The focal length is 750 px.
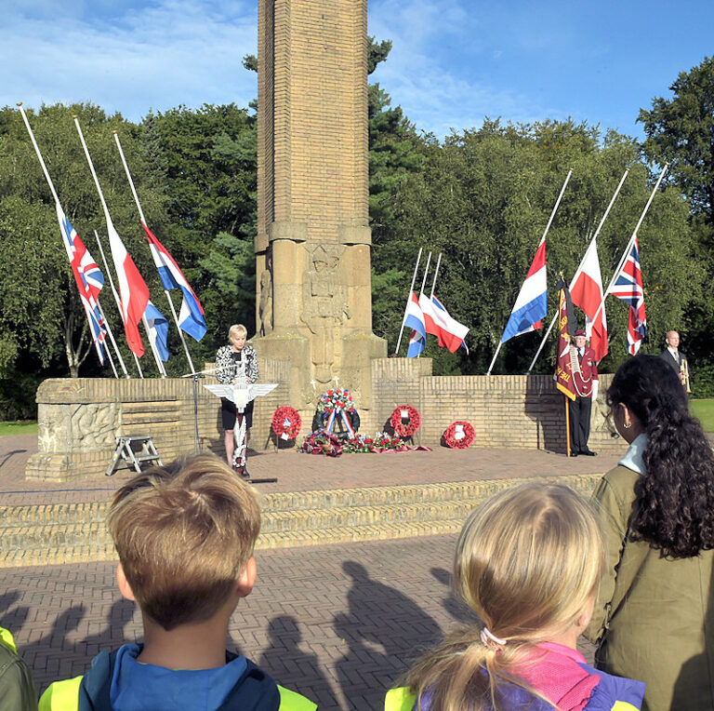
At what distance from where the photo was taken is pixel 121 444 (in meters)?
10.3

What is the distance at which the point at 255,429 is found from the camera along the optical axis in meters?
14.0

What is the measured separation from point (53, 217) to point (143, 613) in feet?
91.1

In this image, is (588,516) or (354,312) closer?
(588,516)

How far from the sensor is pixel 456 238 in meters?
33.2

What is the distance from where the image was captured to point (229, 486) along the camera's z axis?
5.50 ft

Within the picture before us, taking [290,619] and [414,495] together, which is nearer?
[290,619]

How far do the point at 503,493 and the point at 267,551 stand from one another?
5.79 metres

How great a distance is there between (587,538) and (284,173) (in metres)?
14.3

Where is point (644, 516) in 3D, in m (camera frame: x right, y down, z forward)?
(0.89, 0.50, 2.33)

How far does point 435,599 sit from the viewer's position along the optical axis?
18.2 ft

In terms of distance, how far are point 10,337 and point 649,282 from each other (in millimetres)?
24484

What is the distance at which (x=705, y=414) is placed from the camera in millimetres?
22750

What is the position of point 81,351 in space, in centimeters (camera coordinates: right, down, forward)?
(-1162, -18, 3161)

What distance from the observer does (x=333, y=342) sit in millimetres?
15492

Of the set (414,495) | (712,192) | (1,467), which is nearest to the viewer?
(414,495)

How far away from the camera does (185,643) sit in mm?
1617

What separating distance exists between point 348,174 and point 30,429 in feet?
41.9

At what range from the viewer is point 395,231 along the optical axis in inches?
1358

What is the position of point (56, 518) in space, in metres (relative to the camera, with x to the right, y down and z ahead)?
(-2.97, 1.61, 7.41)

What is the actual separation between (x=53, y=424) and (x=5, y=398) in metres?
19.0

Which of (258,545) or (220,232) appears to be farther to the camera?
(220,232)

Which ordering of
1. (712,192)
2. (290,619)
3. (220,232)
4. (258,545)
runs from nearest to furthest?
(290,619)
(258,545)
(220,232)
(712,192)
